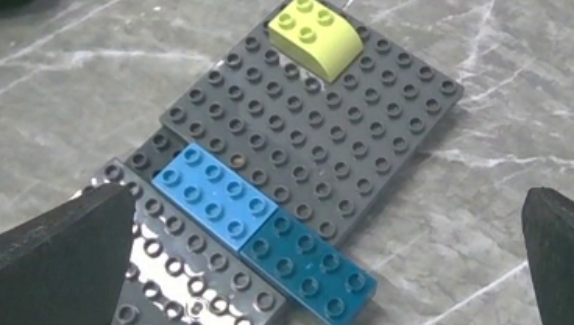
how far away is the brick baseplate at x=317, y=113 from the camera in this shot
390 millimetres
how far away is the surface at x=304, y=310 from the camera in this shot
362 millimetres
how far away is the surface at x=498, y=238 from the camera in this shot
371 millimetres
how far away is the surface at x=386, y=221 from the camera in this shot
381 millimetres
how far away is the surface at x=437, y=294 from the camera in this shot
361 millimetres
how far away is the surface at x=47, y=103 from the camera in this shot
432 millimetres
